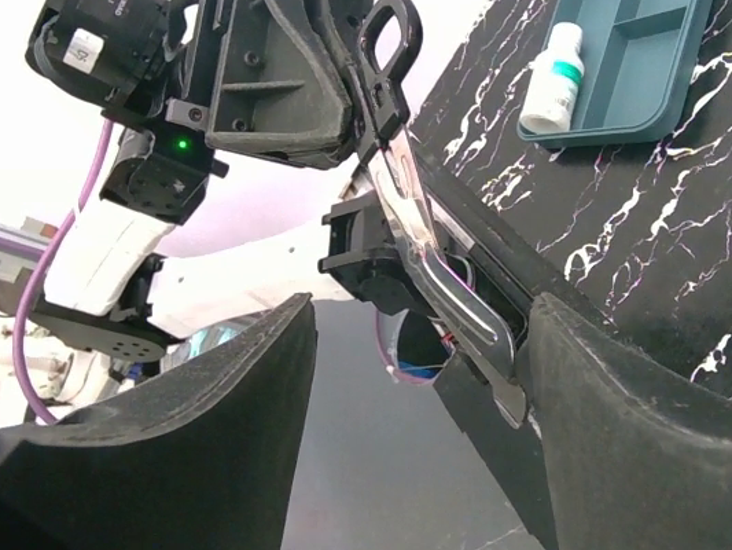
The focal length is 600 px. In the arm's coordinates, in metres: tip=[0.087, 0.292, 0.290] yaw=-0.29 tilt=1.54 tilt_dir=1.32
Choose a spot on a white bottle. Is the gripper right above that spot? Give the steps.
White bottle: pixel (558, 69)
Spot straight below the gripper: (444, 316)
Offset right in the picture ~ -0.074 m (as if seen from straight overhead; perspective puts the point's pixel right of the landing spot)
Offset up in the picture ~ 0.356 m
Picture right, in the arm's axes = (cos(yaw), sin(yaw)) = (cos(-0.29), sin(-0.29)) = (0.958, -0.286)
Picture up, in the arm's axes = (-sin(yaw), cos(yaw)) = (0.286, 0.958)
Move = offset right * picture right + offset up * picture up = -0.074 * (0.958, -0.286) + 0.356 * (0.286, 0.958) = (0.031, 0.362) m
New position = tip + move = (0.087, 0.292) + (0.031, 0.362) = (0.118, 0.654) m
Length of the move = sqrt(0.031**2 + 0.362**2) = 0.363 m
Lined up (within 0.02 m)? 0.363 >= 0.02, so no
